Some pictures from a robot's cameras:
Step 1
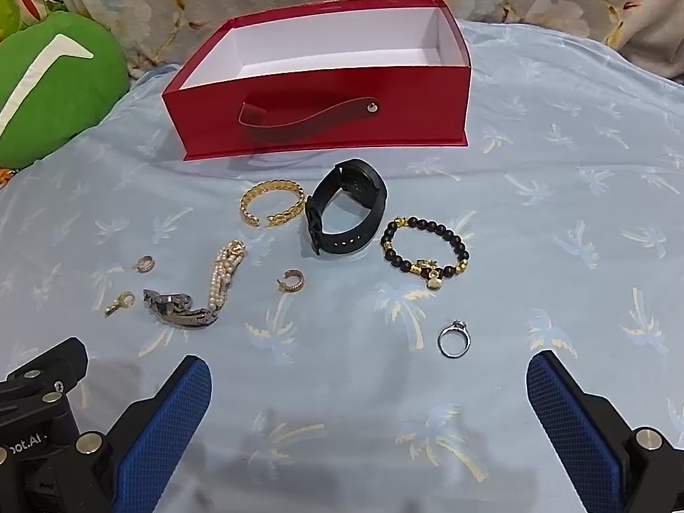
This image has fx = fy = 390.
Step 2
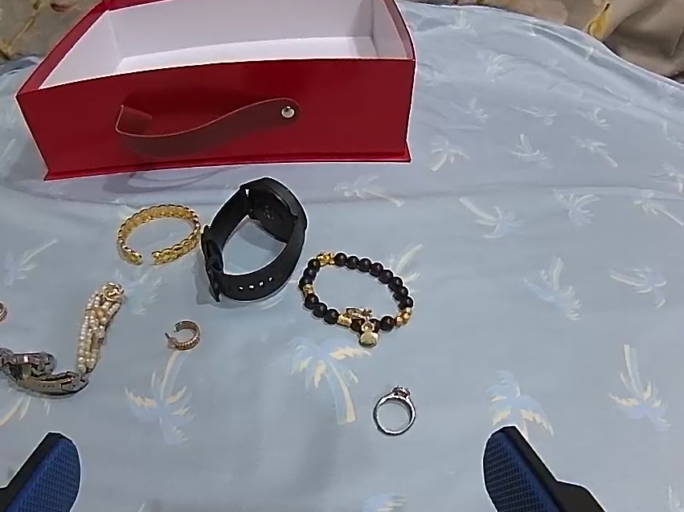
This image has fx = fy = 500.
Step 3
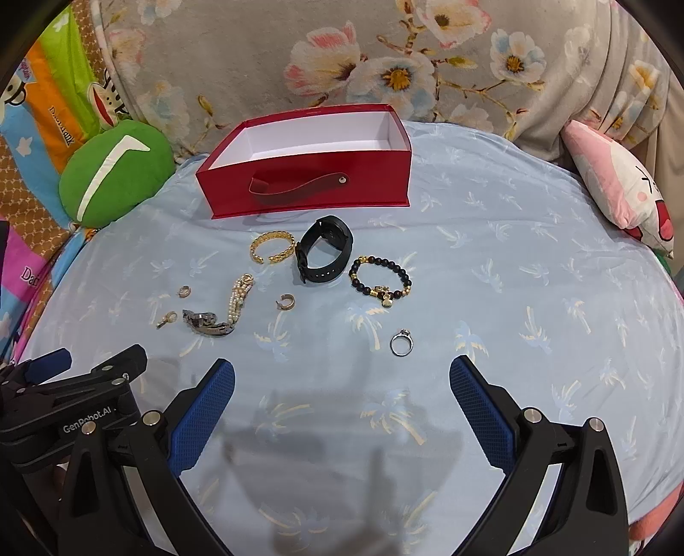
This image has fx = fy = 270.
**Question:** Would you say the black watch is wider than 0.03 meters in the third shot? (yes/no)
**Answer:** Yes.

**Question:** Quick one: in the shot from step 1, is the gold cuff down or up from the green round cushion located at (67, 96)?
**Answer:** Down.

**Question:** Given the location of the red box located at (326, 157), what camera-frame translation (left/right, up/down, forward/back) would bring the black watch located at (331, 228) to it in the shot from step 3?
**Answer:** Left: 0.009 meters, up: 0.105 meters, forward: 0.023 meters.

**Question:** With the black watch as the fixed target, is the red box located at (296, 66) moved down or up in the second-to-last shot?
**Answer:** Down.

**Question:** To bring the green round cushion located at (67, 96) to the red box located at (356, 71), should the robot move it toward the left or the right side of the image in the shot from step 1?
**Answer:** Right.

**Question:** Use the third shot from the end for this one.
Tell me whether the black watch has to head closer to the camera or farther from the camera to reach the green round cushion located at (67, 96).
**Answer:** Farther.

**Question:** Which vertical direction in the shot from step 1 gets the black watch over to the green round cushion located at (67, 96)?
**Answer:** Up.

